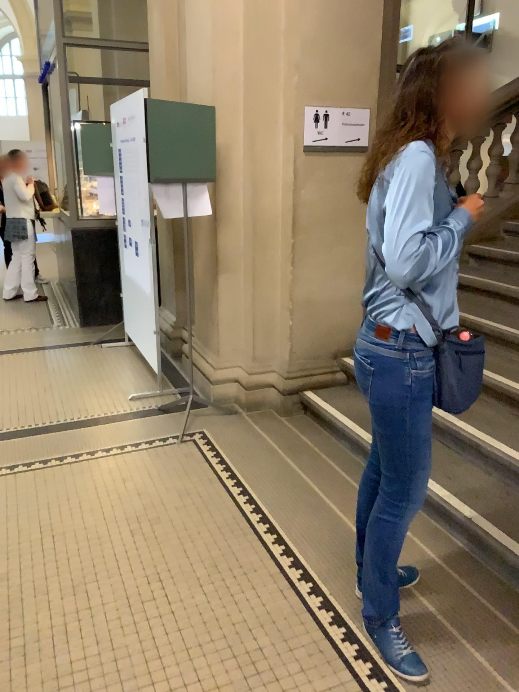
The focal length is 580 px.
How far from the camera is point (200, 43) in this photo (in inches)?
142

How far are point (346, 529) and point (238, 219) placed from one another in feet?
6.42

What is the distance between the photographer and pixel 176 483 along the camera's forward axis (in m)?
2.85

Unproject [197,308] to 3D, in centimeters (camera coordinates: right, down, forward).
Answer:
(-45, -26, 416)

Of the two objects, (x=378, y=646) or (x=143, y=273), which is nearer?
(x=378, y=646)

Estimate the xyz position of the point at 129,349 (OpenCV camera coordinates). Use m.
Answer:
(-1.12, 0.04, 4.97)

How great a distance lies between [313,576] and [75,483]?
1285 millimetres

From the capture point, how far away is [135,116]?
11.8 feet

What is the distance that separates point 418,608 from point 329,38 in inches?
112

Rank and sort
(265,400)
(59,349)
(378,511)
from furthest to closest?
1. (59,349)
2. (265,400)
3. (378,511)

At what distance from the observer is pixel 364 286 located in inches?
68.2

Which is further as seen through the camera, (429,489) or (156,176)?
(156,176)

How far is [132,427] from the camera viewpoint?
11.3ft

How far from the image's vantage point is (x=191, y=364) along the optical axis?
4.23m

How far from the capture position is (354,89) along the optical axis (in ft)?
10.8

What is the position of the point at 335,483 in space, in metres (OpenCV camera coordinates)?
(0.37, 0.69, 2.86)

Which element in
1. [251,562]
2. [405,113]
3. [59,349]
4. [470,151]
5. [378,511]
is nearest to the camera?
[405,113]

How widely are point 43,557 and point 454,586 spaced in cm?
160

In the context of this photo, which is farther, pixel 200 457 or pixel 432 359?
pixel 200 457

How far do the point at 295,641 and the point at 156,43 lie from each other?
12.3 feet

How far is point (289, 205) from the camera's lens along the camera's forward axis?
341 cm

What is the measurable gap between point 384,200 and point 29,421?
279 centimetres

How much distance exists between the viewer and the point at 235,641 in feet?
6.25
